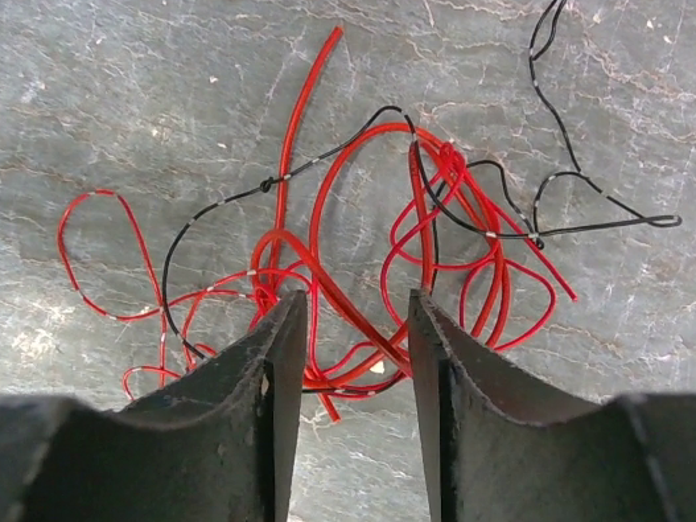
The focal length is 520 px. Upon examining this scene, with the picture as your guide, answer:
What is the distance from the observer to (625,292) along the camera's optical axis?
23.3 cm

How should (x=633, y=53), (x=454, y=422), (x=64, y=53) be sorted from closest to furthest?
(x=454, y=422)
(x=64, y=53)
(x=633, y=53)

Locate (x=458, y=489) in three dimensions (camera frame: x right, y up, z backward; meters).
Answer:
(0.017, -0.035, -0.080)

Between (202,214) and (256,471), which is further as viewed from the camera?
(202,214)

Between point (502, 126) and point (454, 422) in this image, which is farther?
point (502, 126)

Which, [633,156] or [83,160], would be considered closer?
[83,160]

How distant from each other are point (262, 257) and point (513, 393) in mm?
149

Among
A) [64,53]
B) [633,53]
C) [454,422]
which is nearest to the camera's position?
[454,422]

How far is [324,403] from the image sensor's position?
21.9 cm

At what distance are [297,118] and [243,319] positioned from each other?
0.084 metres

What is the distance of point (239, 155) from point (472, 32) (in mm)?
110

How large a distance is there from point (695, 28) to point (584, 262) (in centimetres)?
11.7

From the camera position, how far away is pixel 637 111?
0.732 ft

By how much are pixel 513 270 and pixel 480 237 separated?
22 millimetres

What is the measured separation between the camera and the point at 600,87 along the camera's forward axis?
0.722ft

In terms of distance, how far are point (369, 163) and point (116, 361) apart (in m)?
0.130

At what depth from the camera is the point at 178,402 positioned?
0.252 ft

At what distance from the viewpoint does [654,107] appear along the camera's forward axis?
0.735 feet

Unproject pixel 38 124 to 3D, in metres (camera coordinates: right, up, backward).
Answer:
(-0.118, 0.052, -0.198)

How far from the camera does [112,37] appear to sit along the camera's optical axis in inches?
7.74

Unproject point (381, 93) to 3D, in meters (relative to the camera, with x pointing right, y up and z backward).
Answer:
(0.014, 0.069, -0.210)

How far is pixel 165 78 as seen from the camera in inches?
7.89

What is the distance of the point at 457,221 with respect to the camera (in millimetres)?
218
